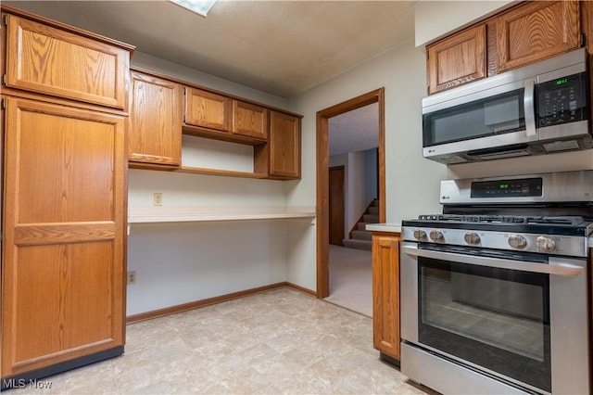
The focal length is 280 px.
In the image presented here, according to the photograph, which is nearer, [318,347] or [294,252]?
[318,347]

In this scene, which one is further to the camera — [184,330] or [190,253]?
[190,253]

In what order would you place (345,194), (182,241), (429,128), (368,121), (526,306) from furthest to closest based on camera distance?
(345,194) > (368,121) > (182,241) > (429,128) > (526,306)

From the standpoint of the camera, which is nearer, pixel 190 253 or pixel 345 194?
pixel 190 253

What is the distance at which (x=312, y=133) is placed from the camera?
3307mm

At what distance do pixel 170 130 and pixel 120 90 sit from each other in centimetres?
57

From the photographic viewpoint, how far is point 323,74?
9.83 feet

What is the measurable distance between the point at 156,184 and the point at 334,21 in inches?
81.2

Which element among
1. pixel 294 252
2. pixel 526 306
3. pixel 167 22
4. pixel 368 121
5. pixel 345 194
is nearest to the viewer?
pixel 526 306

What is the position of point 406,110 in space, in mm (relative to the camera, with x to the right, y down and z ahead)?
(906, -715, 2348)

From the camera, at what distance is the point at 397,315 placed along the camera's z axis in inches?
67.3

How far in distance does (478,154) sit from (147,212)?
2.60 meters

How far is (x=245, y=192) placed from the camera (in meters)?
3.28

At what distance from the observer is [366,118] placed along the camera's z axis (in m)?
4.51

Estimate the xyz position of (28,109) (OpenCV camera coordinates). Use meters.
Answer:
(-1.54, -0.50, 1.64)

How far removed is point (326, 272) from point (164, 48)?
2.71 meters

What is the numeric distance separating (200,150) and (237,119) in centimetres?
50

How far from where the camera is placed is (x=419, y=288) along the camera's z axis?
160 centimetres

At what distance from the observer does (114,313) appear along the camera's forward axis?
187 cm

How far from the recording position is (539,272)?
46.8 inches

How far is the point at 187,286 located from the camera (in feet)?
9.29

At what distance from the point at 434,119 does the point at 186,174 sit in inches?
88.5

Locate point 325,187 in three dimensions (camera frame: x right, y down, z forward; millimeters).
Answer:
(332, -111, 3238)
